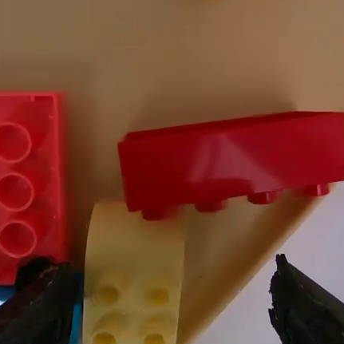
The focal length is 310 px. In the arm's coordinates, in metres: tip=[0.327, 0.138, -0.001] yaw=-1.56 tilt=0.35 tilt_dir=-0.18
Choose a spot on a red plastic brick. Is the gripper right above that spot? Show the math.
Red plastic brick: pixel (238, 157)
Going straight down, the gripper lands at: (170, 273)
Error right in the picture ~ 0.018 m
Error up in the picture ~ 0.038 m
Picture right, in the arm's axes = (cos(yaw), sin(yaw)) = (cos(-1.56), sin(-1.56)) = (0.011, -1.000)
Picture up, in the arm's axes = (-sin(yaw), cos(yaw)) = (1.000, 0.011)
Move = error right * picture right + error up * picture up = 0.018 * (0.011, -1.000) + 0.038 * (1.000, 0.011) = (0.038, -0.018) m
Goal = tip + move = (0.327, 0.138) + (0.038, -0.018) = (0.365, 0.120) m
Length of the move = sqrt(0.038**2 + (-0.018)**2) = 0.042 m
Lined up (within 0.02 m)? 0.042 >= 0.02, so no
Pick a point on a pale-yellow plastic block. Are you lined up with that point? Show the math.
Pale-yellow plastic block: pixel (134, 263)
Going straight down, the gripper lands at: (170, 273)
Error right in the picture ~ -0.012 m
Error up in the picture ~ 0.003 m
Picture right, in the arm's axes = (cos(yaw), sin(yaw)) = (cos(-1.56), sin(-1.56)) = (0.011, -1.000)
Picture up, in the arm's axes = (-sin(yaw), cos(yaw)) = (1.000, 0.011)
Move = error right * picture right + error up * picture up = -0.012 * (0.011, -1.000) + 0.003 * (1.000, 0.011) = (0.003, 0.012) m
Goal = tip + move = (0.327, 0.138) + (0.003, 0.012) = (0.330, 0.150) m
Length of the move = sqrt(0.003**2 + 0.012**2) = 0.012 m
Lined up (within 0.02 m)? 0.012 < 0.02, so yes
